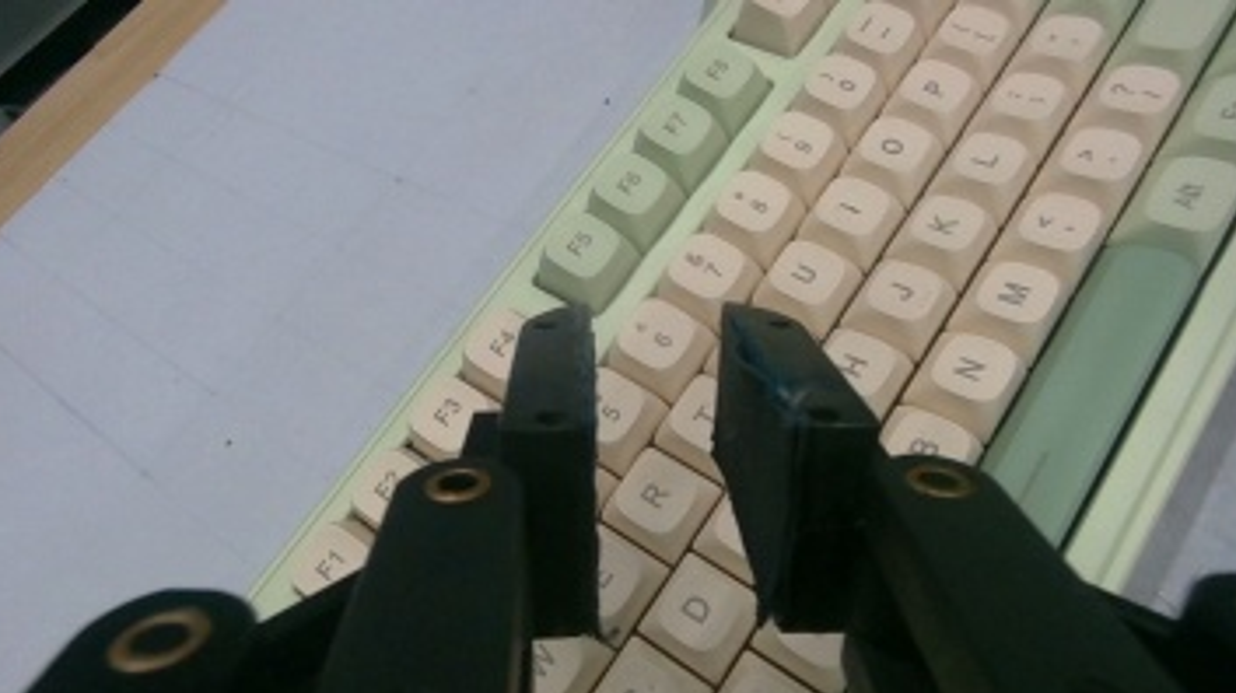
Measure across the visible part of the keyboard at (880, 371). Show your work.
Real size ~ 13.6 cm
Edges: (604, 153), (1132, 569)
Apparent size = sqrt((1132 - 604)**2 + (569 - 153)**2) = 672 px
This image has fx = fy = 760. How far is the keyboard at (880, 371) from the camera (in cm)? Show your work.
Distance from the camera = focal length * real size / apparent size = 760 * 13.6 / 672 = 15.4 cm
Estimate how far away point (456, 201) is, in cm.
24.0
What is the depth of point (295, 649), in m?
0.068
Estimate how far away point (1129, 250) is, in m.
0.147
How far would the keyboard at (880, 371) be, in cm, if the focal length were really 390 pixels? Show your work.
Distance from the camera = focal length * real size / apparent size = 390 * 13.6 / 672 = 7.9 cm
